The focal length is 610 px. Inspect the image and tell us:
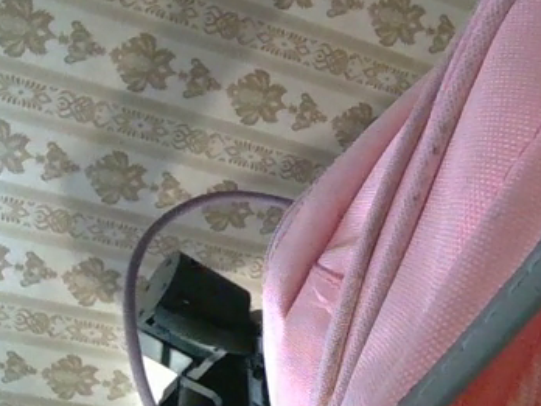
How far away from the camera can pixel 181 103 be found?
29.28 inches

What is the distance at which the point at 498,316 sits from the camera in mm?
77

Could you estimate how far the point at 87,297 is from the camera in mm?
801

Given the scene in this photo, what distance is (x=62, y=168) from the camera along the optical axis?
754 millimetres

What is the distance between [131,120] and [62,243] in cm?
17.7

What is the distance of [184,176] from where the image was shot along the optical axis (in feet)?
2.523

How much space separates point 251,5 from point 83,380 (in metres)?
0.531

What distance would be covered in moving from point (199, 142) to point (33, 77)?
197mm

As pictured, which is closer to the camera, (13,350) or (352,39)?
(352,39)

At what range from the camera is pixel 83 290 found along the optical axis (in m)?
0.798

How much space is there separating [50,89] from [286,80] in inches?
10.69

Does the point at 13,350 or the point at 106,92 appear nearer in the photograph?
the point at 106,92

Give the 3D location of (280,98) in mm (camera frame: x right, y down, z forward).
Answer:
(14, -127, 752)

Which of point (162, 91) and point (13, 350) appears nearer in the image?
point (162, 91)

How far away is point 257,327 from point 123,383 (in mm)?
509

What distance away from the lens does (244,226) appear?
2.604ft

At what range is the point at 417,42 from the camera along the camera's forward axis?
2.446ft

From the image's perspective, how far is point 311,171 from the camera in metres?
0.780

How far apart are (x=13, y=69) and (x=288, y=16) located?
316mm

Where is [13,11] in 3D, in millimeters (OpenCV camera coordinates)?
(-279, -208, 702)

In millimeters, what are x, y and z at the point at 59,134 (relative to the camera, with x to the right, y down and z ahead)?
(-244, -79, 743)
